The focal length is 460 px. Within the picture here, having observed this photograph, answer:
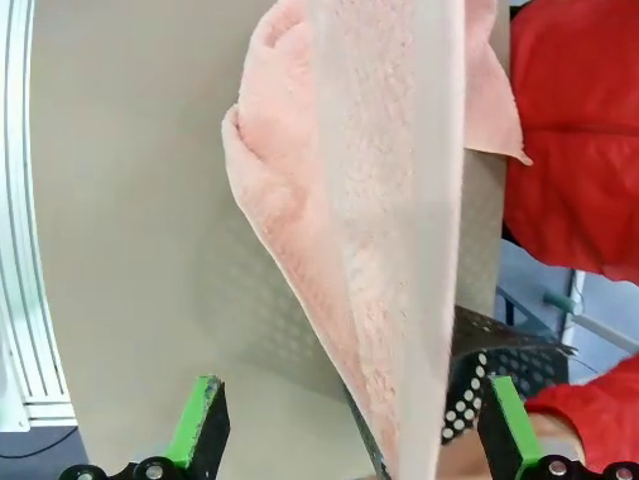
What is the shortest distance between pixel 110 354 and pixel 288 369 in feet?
0.74

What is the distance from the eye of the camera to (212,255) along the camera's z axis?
1.669ft

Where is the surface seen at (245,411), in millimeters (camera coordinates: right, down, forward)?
(-98, 222, 562)

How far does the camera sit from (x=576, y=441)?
0.24 meters

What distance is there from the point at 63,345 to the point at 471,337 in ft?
1.51

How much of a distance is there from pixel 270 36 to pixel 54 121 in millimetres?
250

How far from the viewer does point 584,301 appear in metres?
1.91

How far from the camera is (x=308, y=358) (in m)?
0.57

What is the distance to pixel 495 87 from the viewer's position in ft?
1.80

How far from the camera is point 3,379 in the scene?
0.57 m

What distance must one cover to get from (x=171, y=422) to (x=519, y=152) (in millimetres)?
567

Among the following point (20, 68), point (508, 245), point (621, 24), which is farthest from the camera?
point (508, 245)

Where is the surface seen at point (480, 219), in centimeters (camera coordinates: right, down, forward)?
(21.9, -3.0, 59.7)

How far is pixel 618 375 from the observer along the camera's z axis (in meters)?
0.30

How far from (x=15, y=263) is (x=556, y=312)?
2047 millimetres

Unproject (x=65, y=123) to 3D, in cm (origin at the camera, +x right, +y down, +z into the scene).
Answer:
(-27.5, -13.0, 43.1)

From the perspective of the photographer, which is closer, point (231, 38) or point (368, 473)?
point (231, 38)

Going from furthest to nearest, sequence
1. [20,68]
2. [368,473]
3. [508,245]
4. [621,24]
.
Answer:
[508,245], [368,473], [20,68], [621,24]

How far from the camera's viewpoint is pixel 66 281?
466 mm

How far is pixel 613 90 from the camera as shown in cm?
40.1

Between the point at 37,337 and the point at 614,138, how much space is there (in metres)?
0.81

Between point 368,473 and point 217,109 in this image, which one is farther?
point 368,473
